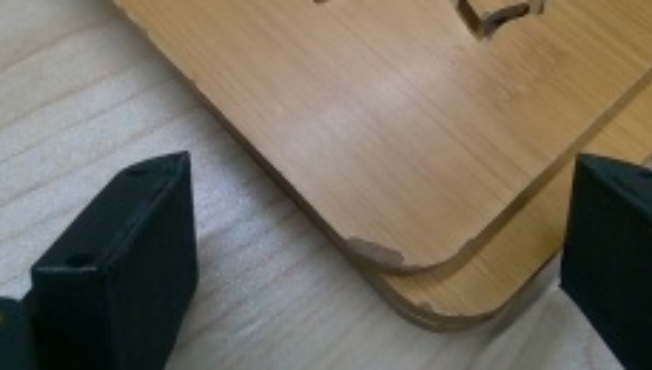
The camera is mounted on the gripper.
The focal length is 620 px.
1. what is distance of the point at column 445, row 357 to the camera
Maybe 0.101m.
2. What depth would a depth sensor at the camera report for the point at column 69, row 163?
0.113m.
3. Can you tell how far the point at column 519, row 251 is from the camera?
Somewhere near 0.100m.
